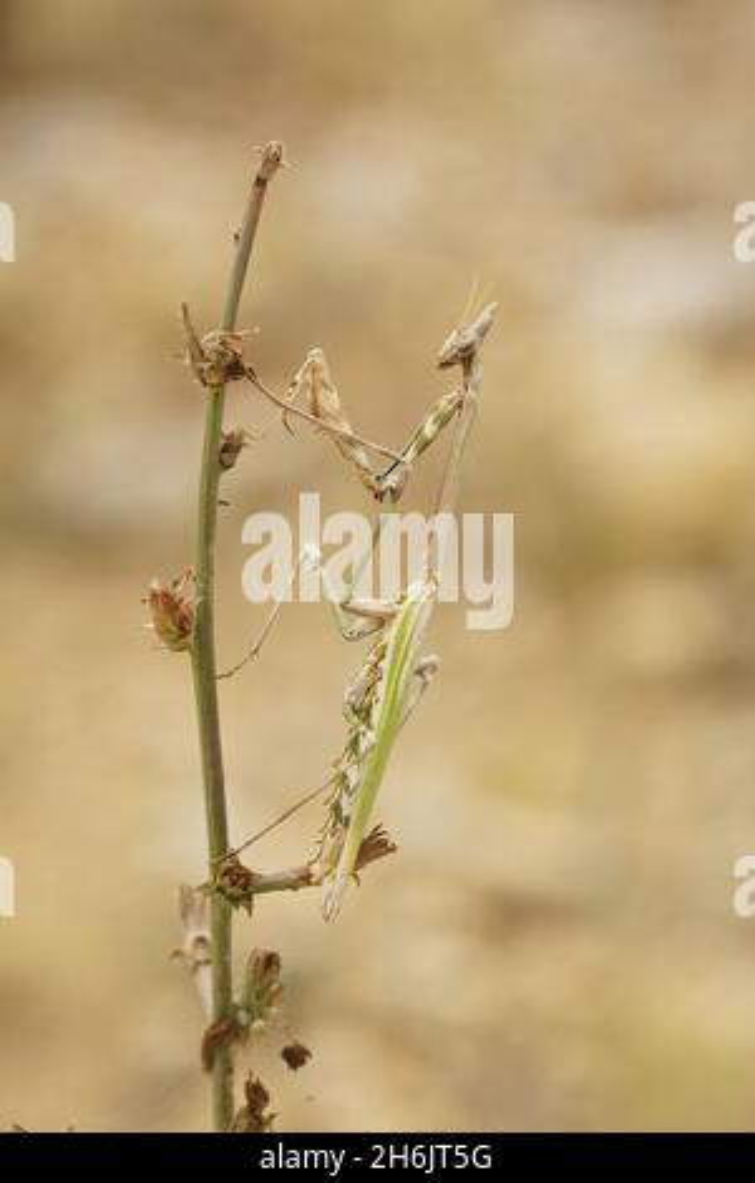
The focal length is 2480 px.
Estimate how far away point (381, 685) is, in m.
0.274
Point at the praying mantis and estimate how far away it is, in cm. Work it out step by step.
Location: (378, 617)
Endpoints: (328, 919), (454, 330)
Span in pixels = √((454 - 328)² + (919 - 330)²) = 602 px
Actual span ≈ 6.7 cm
Depth = focal length · actual span / span in pixels = 2480 · 6.7 / 602 = 27.6 cm
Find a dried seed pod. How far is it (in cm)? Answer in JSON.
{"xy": [172, 612], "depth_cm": 24.9}
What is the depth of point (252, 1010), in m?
0.252
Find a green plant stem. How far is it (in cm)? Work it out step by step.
Location: (207, 658)
Endpoints: (215, 1126), (268, 144)
Span in pixels = √((268 - 215)² + (1126 - 144)²) = 983 px
Actual span ≈ 9.9 cm
Depth = focal length · actual span / span in pixels = 2480 · 9.9 / 983 = 25.0 cm
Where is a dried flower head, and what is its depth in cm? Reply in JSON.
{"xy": [215, 353], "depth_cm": 24.3}
